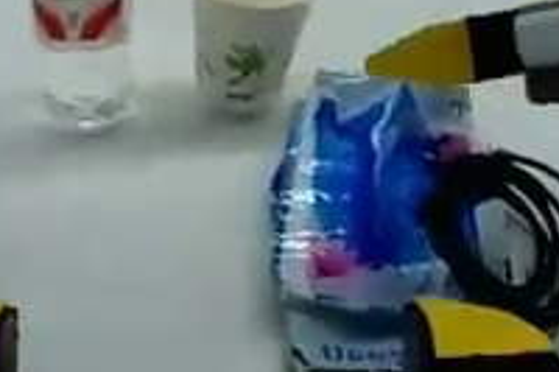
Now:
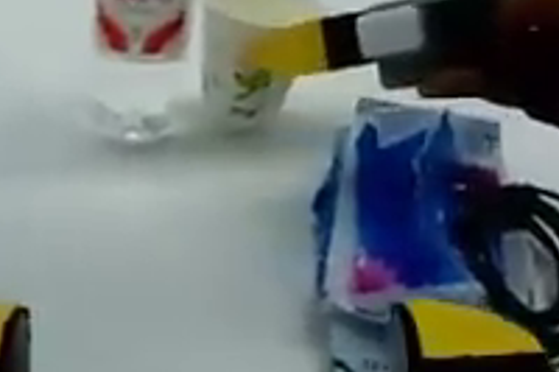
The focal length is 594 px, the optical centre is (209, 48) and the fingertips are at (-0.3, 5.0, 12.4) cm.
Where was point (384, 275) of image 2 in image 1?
[344, 257]
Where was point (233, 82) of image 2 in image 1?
[225, 66]
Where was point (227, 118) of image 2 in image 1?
[221, 104]
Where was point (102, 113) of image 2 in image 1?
[53, 104]
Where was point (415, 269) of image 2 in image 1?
[376, 250]
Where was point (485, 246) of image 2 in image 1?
[456, 219]
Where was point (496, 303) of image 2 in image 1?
[466, 281]
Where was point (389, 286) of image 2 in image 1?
[351, 269]
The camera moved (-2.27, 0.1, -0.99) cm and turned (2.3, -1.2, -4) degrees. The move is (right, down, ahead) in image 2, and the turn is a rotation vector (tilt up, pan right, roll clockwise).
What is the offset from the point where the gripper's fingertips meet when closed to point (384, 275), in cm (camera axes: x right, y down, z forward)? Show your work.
Same point in image 1: (344, 257)
Lens distortion: too large to triangulate
Depth ≈ 25.6 cm
Right of the camera ≈ 8.2 cm
Down from the camera ≈ 10.7 cm
From the fingertips = (right, down, depth) - fingertips = (8.2, 10.7, 25.6) - (-0.3, 5.0, 12.4) = (8.5, 5.7, 13.2) cm
If I closed now, would that point be between the fingertips? no
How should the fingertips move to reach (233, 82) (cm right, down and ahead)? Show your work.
Same point in image 1: (225, 66)
Lens distortion: small
Corrected for the turn = (225, 66) rotated by (-2.3, 1.2, 4) degrees = (235, 91)
Parallax in y = 91 - 82 = 9 px, too small to triangulate
Depth ≈ 35.2 cm
Right of the camera = (x - centre x) × depth / focal length = (233 - 209) × 35.2 / 594 = 1.4 cm
Down from the camera = (y - centre y) × depth / focal length = (82 - 48) × 35.2 / 594 = 2.0 cm
From the fingertips = (right, down, depth) - fingertips = (1.4, 2.0, 35.2) - (-0.3, 5.0, 12.4) = (1.7, -3.0, 22.8) cm
If I closed now, would that point be between the fingertips? no
